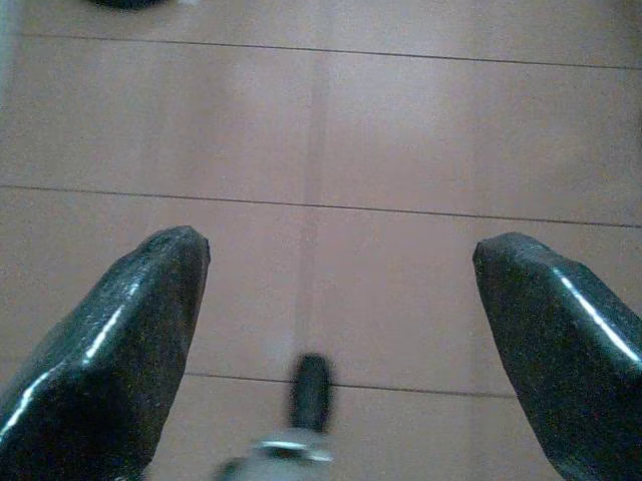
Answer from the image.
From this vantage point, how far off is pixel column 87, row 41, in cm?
Estimated at 82.6 cm.
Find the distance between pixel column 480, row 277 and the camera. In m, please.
Looks like 0.100 m.
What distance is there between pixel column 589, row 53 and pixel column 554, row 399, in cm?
It's about 97.9 cm.
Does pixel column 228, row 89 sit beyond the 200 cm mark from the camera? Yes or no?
no
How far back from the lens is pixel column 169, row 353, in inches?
Pixel column 169, row 353 sits about 3.0 in away.
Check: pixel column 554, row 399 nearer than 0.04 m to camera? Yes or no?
no
